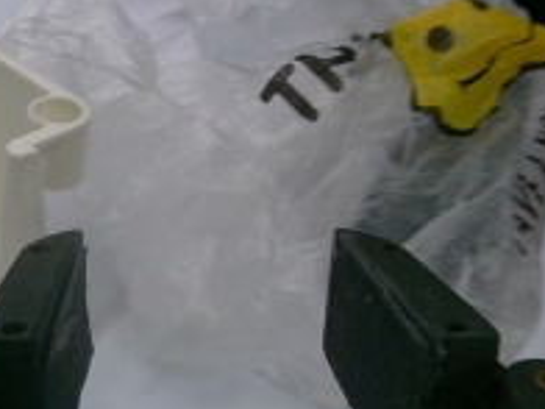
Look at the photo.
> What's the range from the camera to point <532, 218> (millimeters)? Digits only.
251
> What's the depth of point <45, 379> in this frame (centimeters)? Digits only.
6.7
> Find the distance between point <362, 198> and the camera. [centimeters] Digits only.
23.0
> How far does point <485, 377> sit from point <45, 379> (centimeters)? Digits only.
5.2
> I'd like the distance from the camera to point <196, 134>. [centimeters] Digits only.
19.6
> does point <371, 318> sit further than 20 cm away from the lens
nope
